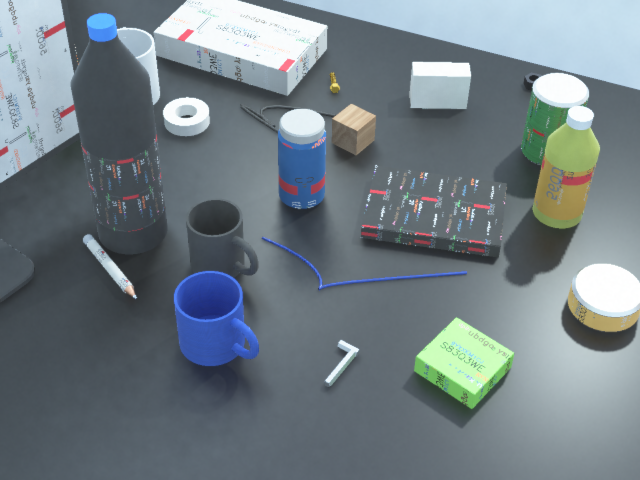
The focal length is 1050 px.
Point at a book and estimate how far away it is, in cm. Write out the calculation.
Location: (435, 211)
Endpoints: (367, 201), (502, 220)
Apparent size = √((502 - 367)² + (220 - 201)²) = 136 px
Actual size ≈ 17.5 cm
Depth = focal length · actual size / apparent size = 1050 · 17.5 / 136 = 135.1 cm
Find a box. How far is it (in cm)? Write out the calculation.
Location: (439, 85)
Endpoints: (410, 84), (469, 86)
Apparent size = √((469 - 410)² + (86 - 84)²) = 59 px
Actual size ≈ 8.5 cm
Depth = focal length · actual size / apparent size = 1050 · 8.5 / 59 = 151.3 cm
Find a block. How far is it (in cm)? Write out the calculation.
Location: (353, 129)
Endpoints: (343, 148), (362, 110)
Apparent size = √((362 - 343)² + (148 - 110)²) = 42 px
Actual size ≈ 5.9 cm
Depth = focal length · actual size / apparent size = 1050 · 5.9 / 42 = 147.5 cm
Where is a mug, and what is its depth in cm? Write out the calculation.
Location: (222, 246)
Endpoints: (188, 241), (242, 235)
Apparent size = √((242 - 188)² + (241 - 235)²) = 54 px
Actual size ≈ 6.5 cm
Depth = focal length · actual size / apparent size = 1050 · 6.5 / 54 = 126.4 cm
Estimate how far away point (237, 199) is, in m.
1.382
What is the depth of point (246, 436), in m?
1.117
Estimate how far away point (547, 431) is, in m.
1.128
